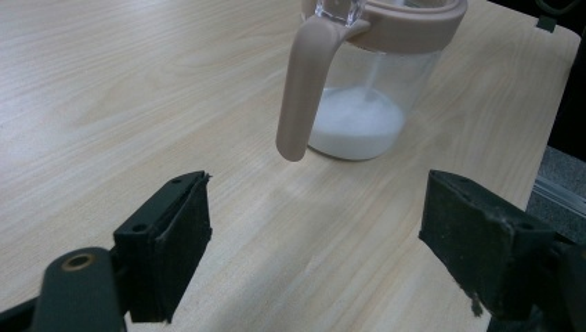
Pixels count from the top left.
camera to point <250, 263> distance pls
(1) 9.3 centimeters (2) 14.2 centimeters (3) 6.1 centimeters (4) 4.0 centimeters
(2)
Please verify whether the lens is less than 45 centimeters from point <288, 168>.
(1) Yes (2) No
(1)
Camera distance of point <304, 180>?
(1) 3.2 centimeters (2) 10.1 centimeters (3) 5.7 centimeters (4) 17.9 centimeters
(4)
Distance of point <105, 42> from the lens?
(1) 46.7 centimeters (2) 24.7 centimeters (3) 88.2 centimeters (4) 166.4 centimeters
(2)
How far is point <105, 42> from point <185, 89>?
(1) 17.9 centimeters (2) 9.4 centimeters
(2)
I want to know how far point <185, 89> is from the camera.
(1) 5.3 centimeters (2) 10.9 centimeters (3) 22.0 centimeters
(3)
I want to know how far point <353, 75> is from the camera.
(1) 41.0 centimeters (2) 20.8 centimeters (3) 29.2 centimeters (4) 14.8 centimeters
(4)
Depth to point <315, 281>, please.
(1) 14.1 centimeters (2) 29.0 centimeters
(1)
